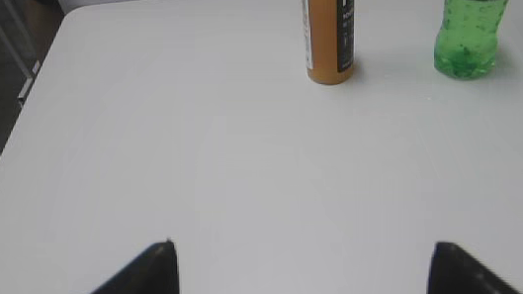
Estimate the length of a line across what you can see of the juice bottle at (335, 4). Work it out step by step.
Physical span: about 4.3 cm
Edges: (304, 4), (353, 4)
Span in pixels = 353 - 304 = 49 px
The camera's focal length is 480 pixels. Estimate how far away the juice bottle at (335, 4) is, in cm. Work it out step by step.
Distance from the camera = focal length * physical span / span in pixels = 480 * 4.3 / 49 = 42.1 cm
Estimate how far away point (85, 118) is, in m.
0.461
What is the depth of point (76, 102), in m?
0.477
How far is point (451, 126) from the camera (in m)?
0.433
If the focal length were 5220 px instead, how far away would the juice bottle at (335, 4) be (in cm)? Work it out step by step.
Distance from the camera = focal length * physical span / span in pixels = 5220 * 4.3 / 49 = 458.1 cm
